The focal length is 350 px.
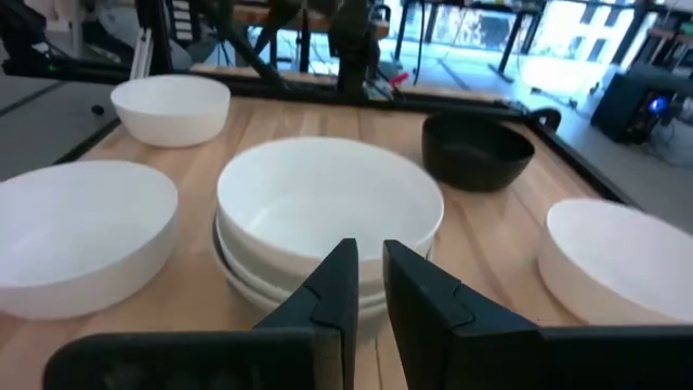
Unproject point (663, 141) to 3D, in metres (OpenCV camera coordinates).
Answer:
(2.827, -0.454, 3.094)

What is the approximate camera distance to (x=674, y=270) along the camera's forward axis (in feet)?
1.106

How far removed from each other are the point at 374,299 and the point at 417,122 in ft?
1.649

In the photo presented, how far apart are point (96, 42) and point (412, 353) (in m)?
2.605

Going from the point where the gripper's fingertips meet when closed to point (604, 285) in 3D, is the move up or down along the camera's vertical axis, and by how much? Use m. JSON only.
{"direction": "down", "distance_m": 0.055}

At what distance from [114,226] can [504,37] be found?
482.5 cm

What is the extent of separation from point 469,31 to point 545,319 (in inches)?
182.54

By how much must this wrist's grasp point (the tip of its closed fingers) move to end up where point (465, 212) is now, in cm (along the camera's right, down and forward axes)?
(13.9, 0.7, 32.8)

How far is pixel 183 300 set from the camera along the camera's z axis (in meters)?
0.289

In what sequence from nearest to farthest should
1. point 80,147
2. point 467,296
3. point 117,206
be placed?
1. point 467,296
2. point 117,206
3. point 80,147

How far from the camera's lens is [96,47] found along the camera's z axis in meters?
2.046

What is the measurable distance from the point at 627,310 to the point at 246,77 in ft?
2.259

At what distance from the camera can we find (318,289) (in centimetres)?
7.1

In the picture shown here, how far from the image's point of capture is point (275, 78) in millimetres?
672

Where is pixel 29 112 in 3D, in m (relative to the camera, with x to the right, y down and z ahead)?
(-2.039, -0.520, 2.256)

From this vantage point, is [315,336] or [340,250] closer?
[315,336]

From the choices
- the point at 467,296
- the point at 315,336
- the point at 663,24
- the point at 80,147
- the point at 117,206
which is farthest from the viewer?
the point at 663,24

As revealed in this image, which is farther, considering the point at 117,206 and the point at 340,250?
the point at 117,206

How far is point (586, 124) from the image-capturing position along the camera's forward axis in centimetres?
331.9

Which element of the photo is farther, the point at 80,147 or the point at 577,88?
the point at 577,88

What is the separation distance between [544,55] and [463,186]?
4.738 m

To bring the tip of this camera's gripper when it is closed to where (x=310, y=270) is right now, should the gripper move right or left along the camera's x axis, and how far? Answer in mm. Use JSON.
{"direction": "left", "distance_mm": 30}

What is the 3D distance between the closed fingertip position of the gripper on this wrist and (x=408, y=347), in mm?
33

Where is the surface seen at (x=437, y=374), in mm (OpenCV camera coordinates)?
(18, 34, 67)

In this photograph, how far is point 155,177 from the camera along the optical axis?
337mm

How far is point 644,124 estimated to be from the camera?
2930 mm

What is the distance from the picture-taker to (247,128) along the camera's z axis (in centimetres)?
57.0
